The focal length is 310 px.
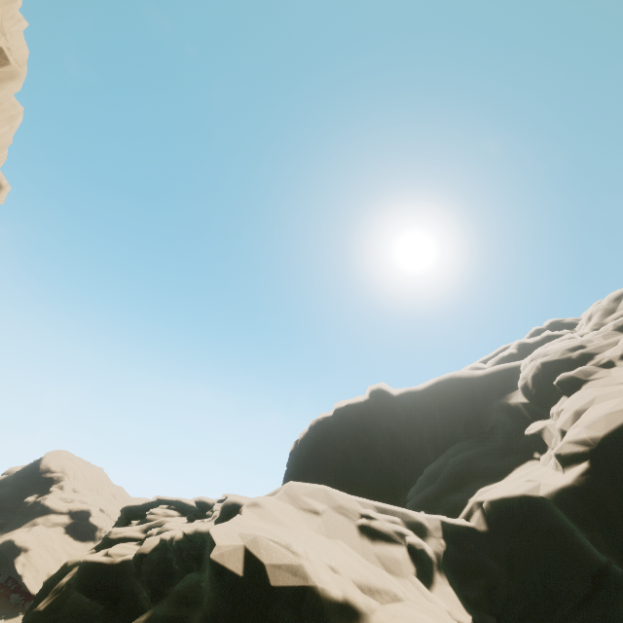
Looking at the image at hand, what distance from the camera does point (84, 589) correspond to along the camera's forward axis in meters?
12.2

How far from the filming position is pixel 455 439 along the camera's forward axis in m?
24.7

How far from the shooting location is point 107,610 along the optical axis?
11.9m

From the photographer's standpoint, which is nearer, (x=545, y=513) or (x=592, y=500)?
(x=592, y=500)

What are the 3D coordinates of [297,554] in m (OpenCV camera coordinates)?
(-0.25, 4.32, 5.55)

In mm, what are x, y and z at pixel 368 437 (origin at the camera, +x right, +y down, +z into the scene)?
(5459, 12084, 29859)

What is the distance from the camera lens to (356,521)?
32.2ft

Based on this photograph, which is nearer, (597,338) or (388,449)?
(597,338)

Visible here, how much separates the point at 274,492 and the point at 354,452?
22.1 metres

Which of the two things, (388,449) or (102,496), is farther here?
(102,496)

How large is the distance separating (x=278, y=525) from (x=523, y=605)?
28.0 ft

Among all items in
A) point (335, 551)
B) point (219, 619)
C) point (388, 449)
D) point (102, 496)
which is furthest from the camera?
point (102, 496)

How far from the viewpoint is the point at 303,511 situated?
8688mm

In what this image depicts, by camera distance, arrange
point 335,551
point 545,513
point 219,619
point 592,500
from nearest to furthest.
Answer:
point 219,619 < point 335,551 < point 592,500 < point 545,513

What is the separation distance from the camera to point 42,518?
55344 millimetres

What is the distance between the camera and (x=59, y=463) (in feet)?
226

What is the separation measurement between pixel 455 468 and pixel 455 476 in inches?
24.0

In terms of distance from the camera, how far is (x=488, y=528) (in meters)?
11.8

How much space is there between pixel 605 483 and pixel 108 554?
18150mm

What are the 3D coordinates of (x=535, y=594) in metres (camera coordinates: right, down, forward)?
(6.79, 8.56, 9.43)

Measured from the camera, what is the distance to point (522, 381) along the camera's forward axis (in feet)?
68.8

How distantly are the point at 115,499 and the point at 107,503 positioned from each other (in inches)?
246

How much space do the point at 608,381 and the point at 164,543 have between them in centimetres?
1984
